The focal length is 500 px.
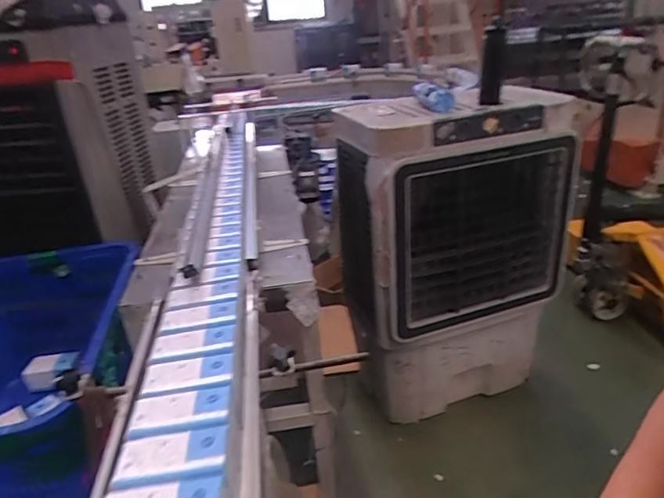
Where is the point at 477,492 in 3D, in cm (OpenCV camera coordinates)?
(45.6, 76.3, 158.5)

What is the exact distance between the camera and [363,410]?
1.758 meters

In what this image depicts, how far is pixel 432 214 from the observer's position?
141.6cm

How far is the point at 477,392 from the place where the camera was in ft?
6.056

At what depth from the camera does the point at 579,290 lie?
224.9 centimetres

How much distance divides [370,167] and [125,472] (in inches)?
39.22

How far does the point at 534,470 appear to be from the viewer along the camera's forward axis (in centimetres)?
163.0

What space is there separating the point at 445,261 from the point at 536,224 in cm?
34.0

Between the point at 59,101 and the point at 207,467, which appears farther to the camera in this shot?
the point at 59,101

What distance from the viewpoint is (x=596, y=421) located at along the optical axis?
5.741 feet

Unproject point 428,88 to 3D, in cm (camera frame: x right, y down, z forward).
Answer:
(27.8, -46.2, 145.1)

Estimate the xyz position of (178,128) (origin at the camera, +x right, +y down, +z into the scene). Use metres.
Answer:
(-0.710, -0.558, 2.329)

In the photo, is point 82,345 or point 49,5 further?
point 82,345

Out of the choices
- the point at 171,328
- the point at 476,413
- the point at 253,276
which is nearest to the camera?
the point at 171,328

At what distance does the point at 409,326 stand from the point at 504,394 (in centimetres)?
58.5

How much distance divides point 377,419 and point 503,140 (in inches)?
39.72

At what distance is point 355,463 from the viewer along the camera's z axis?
1589mm

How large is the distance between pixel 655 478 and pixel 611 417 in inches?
63.69

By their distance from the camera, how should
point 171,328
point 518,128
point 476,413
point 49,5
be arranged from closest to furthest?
point 171,328 < point 49,5 < point 518,128 < point 476,413

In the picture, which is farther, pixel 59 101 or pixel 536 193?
pixel 536 193

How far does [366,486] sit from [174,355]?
1062mm

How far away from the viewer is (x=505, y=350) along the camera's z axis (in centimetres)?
178.2

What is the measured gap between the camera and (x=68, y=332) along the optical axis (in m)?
1.442
